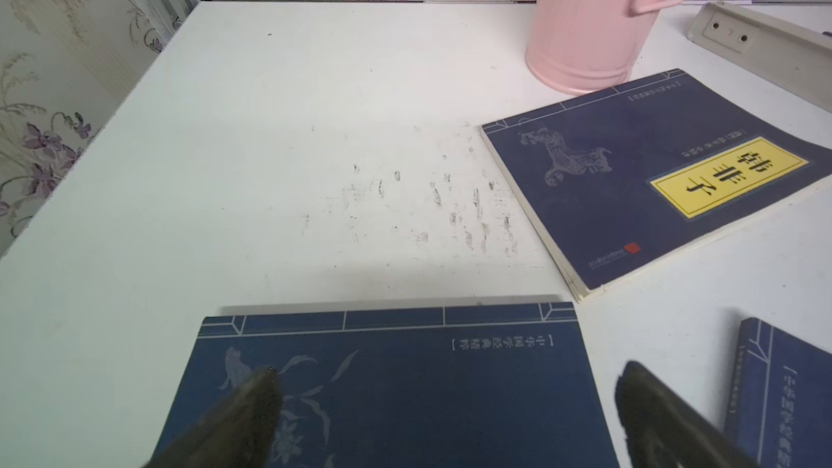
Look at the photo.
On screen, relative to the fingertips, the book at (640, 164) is higher.
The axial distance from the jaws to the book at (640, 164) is 0.146 m.
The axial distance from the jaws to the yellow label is 0.128 m.
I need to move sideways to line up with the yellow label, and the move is 0.159 m to the right.
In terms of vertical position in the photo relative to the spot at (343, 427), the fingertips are further up.
